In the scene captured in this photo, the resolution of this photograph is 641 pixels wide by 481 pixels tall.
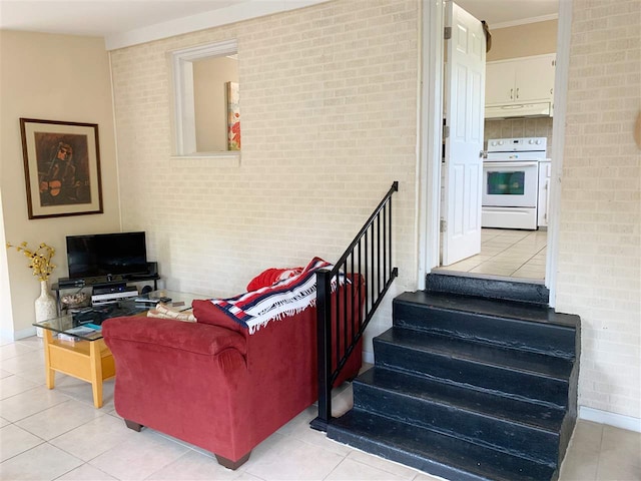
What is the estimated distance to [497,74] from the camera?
6.17 metres

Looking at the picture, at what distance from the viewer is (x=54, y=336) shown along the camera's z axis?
366cm

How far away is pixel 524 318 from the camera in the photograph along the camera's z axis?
9.40 feet

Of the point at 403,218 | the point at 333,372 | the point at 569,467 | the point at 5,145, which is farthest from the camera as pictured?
the point at 5,145

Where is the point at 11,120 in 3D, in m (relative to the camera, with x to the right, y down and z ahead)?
(-2.72, -1.05, 4.33)

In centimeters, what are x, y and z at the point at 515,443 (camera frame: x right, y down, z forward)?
(95, 99, 240)

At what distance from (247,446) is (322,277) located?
3.11 ft

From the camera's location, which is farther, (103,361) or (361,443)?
(103,361)

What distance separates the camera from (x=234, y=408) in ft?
7.87

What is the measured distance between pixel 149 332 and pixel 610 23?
2.97 meters

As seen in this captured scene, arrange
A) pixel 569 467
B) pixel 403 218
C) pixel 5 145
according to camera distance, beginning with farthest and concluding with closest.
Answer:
pixel 5 145
pixel 403 218
pixel 569 467

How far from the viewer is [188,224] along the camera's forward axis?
4809 millimetres

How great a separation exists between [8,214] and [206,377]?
10.1 ft

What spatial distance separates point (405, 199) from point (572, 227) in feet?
3.55

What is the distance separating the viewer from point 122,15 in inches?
168

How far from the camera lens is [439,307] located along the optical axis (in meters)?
3.13

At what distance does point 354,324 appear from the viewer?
3170mm

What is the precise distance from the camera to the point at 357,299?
3340 millimetres

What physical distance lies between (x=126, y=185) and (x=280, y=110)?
2144 millimetres

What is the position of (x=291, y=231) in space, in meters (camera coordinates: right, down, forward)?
(-0.24, -0.07, 4.10)

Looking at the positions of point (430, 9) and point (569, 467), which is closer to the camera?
point (569, 467)

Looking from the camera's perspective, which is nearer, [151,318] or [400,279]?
[151,318]

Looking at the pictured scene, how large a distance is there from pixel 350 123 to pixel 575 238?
1725 millimetres
